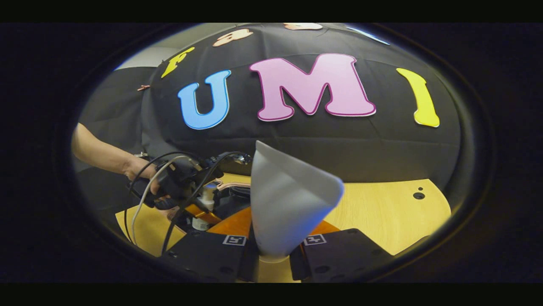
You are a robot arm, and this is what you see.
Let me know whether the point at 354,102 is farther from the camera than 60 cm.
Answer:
No
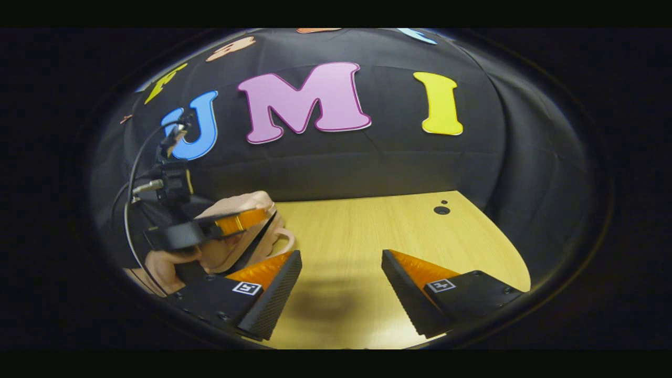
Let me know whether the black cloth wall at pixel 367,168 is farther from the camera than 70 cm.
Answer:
No
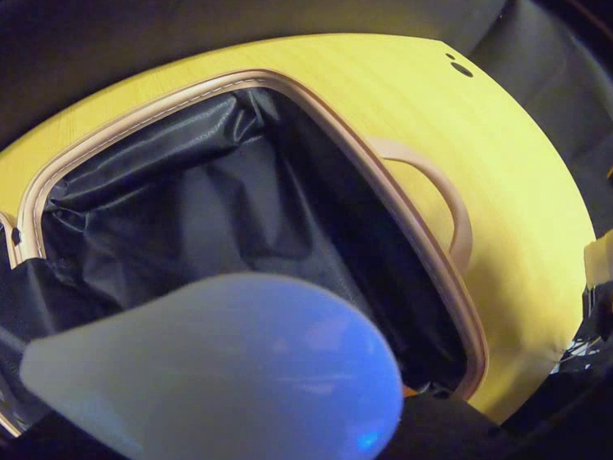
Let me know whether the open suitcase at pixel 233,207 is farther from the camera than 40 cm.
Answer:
No
